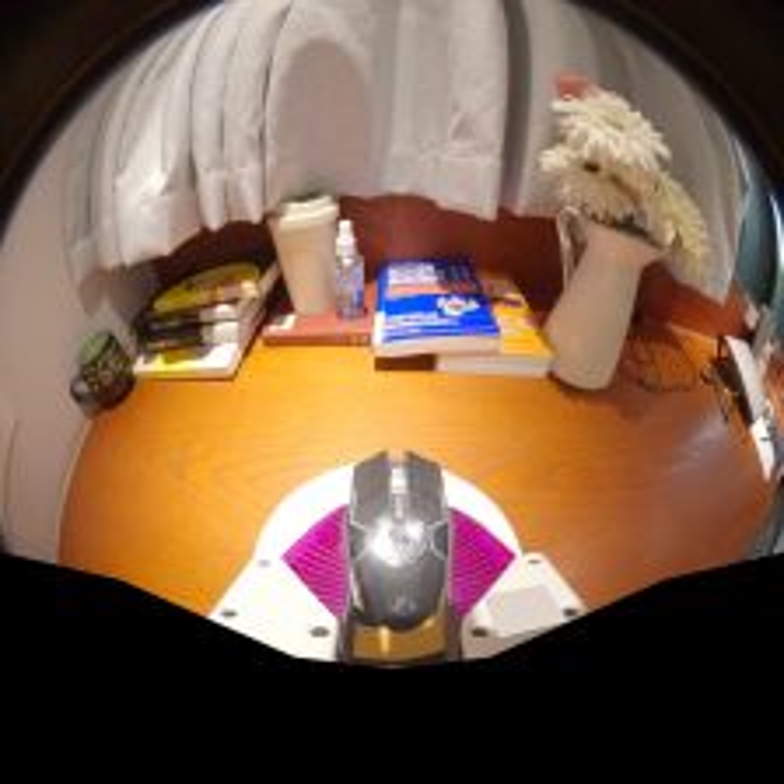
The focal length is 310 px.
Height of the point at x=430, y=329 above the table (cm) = 5.5
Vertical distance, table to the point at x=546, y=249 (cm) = 9.8
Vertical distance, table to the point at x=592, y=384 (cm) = 1.5
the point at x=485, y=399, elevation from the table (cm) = 0.0
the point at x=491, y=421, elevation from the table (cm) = 0.0
